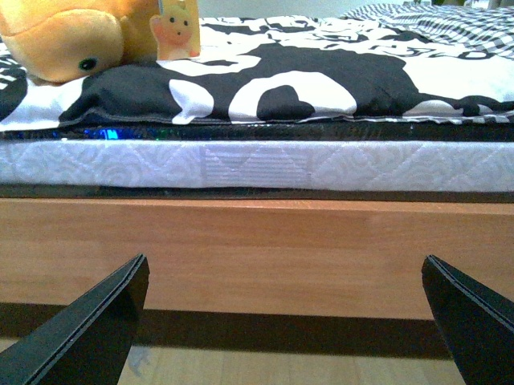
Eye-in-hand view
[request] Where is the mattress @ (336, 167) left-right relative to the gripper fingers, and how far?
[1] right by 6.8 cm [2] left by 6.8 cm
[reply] [1] right by 6.8 cm
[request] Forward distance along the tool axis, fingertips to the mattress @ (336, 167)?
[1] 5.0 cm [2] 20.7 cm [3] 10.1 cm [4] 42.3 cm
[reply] [2] 20.7 cm
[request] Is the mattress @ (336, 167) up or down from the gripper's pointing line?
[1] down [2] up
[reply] [1] down
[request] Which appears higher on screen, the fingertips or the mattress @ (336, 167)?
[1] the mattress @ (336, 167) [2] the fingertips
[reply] [1] the mattress @ (336, 167)
